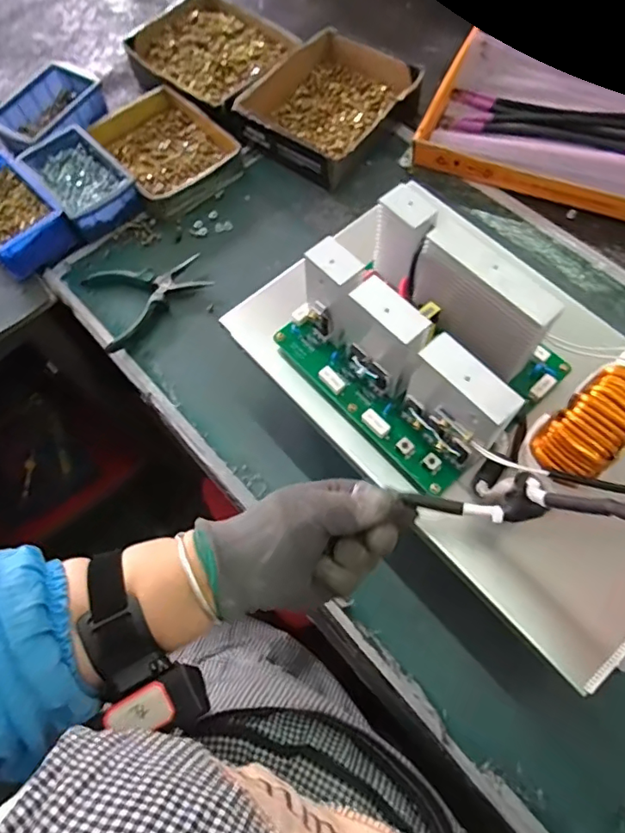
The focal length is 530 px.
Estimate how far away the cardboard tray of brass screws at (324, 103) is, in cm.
72.0
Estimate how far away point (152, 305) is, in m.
0.619
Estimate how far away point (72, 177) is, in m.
0.667
